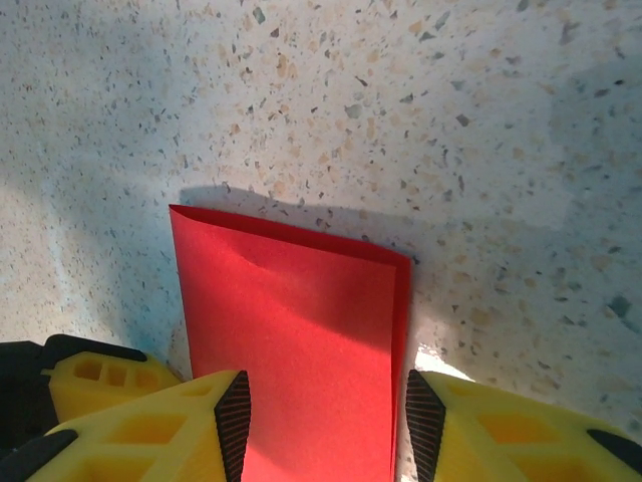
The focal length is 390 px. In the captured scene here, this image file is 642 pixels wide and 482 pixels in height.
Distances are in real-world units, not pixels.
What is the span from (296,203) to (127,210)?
9.5 cm

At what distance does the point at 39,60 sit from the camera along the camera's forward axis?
0.183 metres

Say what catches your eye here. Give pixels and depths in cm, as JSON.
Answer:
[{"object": "tabletop", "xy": [401, 101], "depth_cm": 9.1}, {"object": "sheet", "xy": [291, 331], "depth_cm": 12.3}]

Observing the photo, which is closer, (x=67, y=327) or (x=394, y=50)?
(x=394, y=50)

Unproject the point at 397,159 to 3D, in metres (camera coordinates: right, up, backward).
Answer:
(0.018, 0.021, -0.095)

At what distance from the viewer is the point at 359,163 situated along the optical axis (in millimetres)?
101

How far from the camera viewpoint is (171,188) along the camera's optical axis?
0.489 feet

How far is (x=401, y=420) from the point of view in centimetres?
11.3

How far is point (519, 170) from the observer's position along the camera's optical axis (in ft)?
0.265

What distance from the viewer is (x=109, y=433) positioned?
0.063 meters

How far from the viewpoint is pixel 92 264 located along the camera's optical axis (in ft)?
0.664

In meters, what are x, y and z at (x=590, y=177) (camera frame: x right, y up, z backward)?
(0.051, 0.013, -0.074)

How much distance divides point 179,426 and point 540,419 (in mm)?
63

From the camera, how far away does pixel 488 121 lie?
8.2 centimetres

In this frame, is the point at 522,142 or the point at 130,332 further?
the point at 130,332

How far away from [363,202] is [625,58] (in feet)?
0.193

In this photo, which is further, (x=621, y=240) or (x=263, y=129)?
(x=263, y=129)

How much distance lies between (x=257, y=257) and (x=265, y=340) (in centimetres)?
3.0
